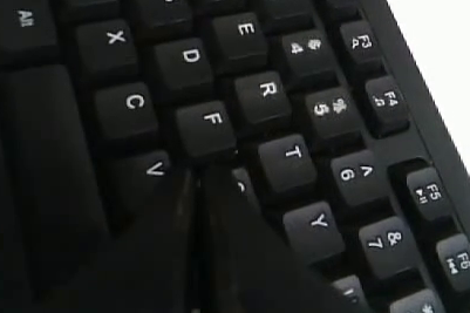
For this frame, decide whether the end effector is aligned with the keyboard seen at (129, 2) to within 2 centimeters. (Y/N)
N
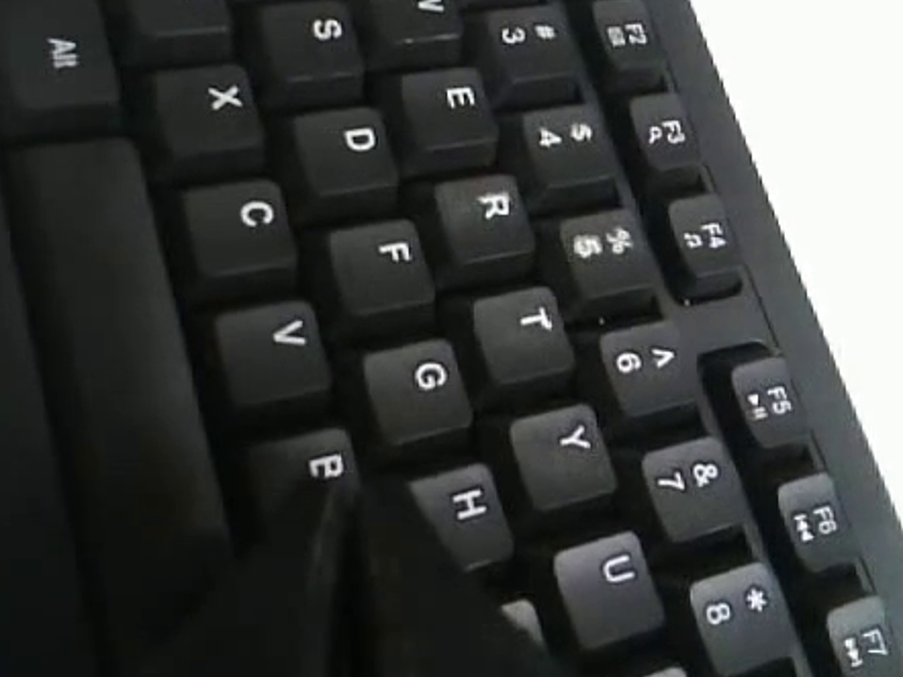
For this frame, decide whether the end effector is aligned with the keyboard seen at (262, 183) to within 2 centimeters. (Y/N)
N
